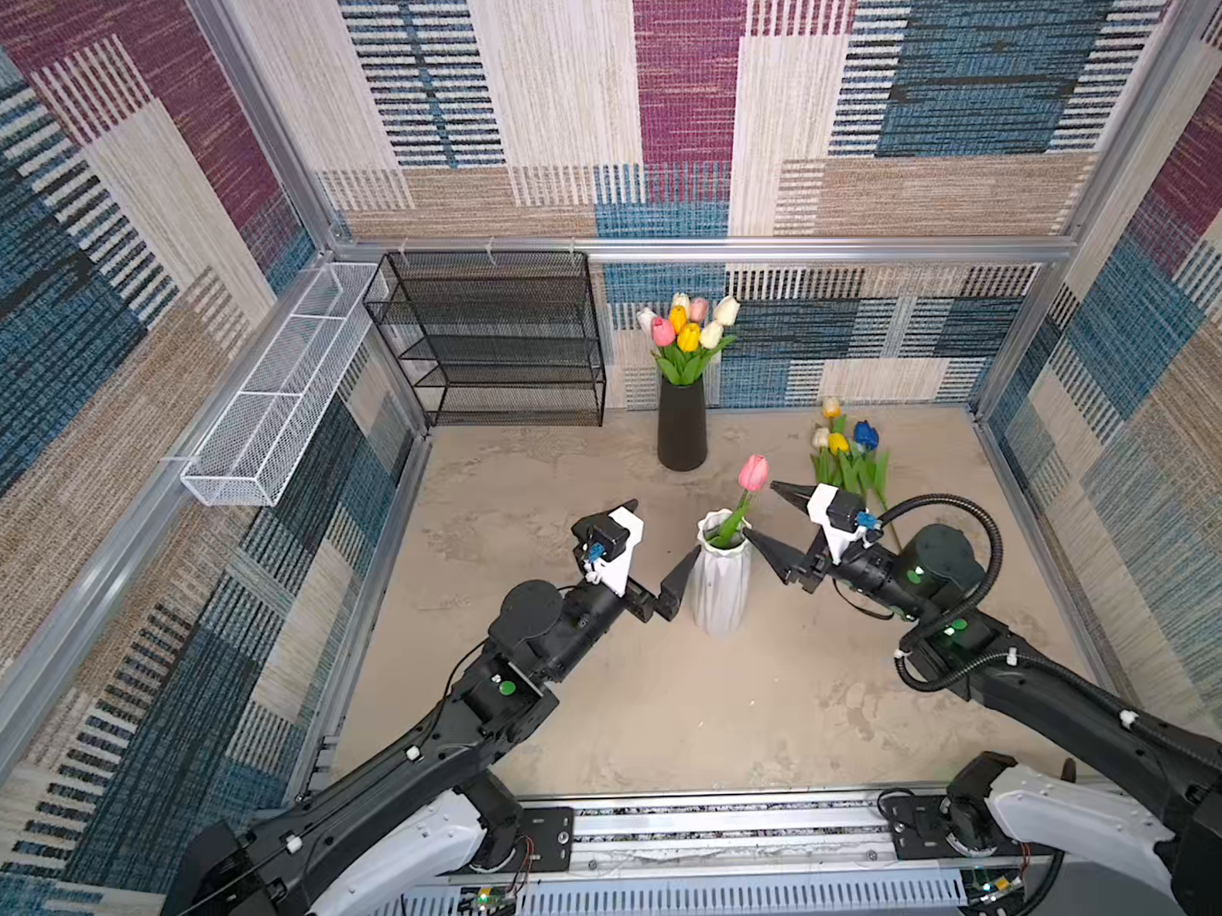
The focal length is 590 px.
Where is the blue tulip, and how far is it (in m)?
(865, 434), 1.136 m
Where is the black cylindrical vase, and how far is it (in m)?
(682, 434), 1.124 m
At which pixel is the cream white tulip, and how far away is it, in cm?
(727, 308), 93.1 cm
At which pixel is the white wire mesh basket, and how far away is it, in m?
(331, 320), 0.891 m
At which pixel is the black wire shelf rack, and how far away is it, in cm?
(485, 339), 113.1 cm
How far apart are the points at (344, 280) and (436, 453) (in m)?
0.36
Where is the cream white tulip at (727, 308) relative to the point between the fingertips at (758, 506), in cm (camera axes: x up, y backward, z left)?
29.9, -24.8, 1.7
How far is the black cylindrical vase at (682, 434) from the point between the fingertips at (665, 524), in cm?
45.6
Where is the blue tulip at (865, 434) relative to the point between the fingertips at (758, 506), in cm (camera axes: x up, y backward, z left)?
11.1, -45.2, -26.6
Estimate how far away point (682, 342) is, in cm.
91.6
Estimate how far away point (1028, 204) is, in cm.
95.5
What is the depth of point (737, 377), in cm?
122.0
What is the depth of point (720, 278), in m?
1.05
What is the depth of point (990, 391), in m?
1.25
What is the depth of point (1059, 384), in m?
1.04
